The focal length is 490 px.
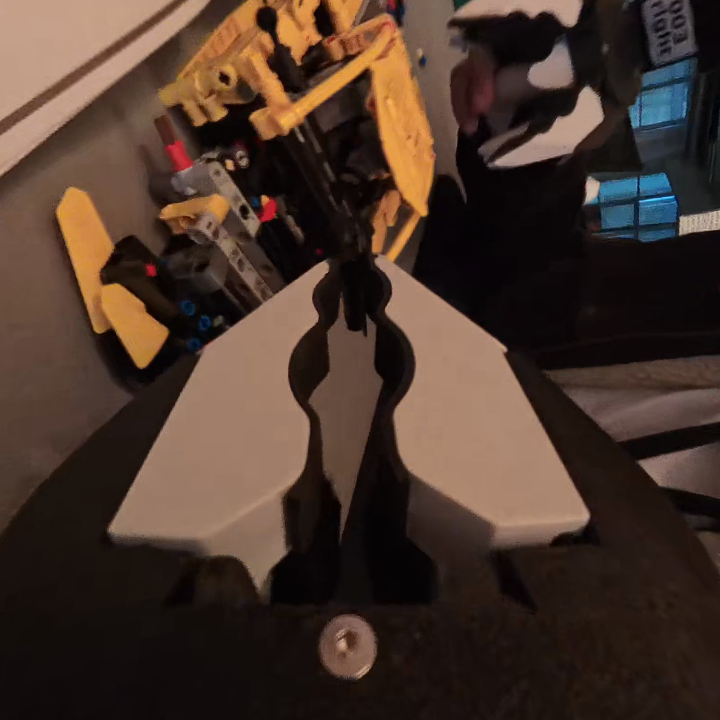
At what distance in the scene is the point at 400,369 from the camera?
0.10 metres

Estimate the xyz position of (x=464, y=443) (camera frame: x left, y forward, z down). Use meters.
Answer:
(-0.017, 0.079, 0.013)

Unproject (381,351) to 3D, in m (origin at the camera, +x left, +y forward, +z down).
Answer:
(-0.005, 0.109, -0.003)

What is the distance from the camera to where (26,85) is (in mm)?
105

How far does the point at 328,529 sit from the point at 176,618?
0.694 feet

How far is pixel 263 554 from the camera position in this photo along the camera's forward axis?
2.86 inches

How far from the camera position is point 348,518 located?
0.935 feet

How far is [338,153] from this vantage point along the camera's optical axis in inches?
7.93

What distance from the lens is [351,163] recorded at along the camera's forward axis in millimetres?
210

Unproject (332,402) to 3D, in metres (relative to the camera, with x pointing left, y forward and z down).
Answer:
(0.015, 0.275, 0.022)

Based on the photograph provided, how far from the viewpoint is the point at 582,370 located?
0.39 metres

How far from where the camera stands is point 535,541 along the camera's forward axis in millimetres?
67

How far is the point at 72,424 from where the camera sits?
0.13 m

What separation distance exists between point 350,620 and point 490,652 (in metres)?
0.01

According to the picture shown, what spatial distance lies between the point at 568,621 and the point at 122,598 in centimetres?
5.1
